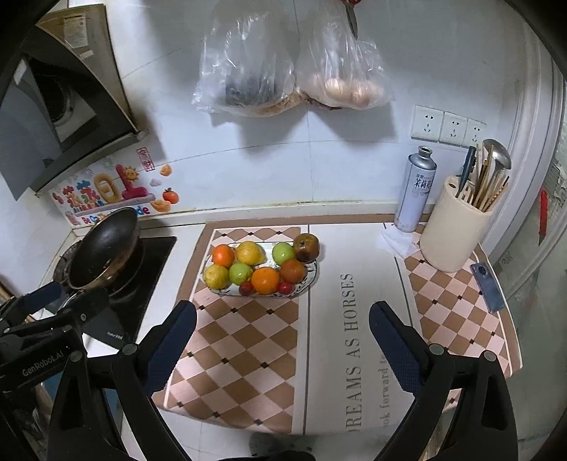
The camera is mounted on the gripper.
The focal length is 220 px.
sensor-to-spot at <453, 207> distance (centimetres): 36.1
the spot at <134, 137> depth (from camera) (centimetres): 39.0
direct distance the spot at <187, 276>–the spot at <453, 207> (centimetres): 68.0
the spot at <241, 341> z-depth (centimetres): 42.2
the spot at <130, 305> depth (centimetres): 49.7
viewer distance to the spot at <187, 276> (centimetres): 55.8
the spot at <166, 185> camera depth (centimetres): 60.9
